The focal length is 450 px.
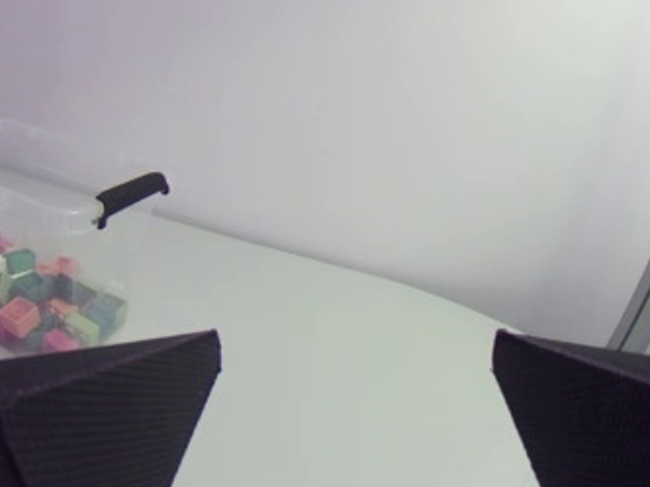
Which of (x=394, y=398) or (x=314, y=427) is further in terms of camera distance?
(x=394, y=398)

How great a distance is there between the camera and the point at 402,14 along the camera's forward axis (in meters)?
0.663

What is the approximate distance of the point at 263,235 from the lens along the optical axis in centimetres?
80.1

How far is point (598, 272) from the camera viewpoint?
31.97 inches

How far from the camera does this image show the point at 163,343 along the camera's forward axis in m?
0.082

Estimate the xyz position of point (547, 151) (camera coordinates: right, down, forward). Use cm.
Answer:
(40.6, -16.8, 73.3)

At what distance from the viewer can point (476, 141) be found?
73.3 cm

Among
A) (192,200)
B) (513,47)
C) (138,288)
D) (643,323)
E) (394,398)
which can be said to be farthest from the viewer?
(192,200)

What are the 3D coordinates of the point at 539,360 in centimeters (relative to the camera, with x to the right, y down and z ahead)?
(4.1, 2.3, 7.8)

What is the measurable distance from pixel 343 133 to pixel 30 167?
0.493 m

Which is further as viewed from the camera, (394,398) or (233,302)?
(233,302)

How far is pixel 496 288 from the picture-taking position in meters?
0.827

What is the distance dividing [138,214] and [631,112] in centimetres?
86.2

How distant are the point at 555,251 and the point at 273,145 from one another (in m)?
0.576

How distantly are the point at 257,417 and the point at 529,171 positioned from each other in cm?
63.5

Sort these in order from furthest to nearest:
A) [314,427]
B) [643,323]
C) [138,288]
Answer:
1. [643,323]
2. [138,288]
3. [314,427]

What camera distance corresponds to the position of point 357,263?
2.672ft

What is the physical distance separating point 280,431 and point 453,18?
668 mm

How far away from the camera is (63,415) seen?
51 mm

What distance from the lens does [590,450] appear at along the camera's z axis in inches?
2.31

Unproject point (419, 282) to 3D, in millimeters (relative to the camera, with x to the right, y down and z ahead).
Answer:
(178, 75, 825)

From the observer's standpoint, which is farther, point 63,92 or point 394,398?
point 63,92

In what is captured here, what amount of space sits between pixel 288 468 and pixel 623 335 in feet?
1.945
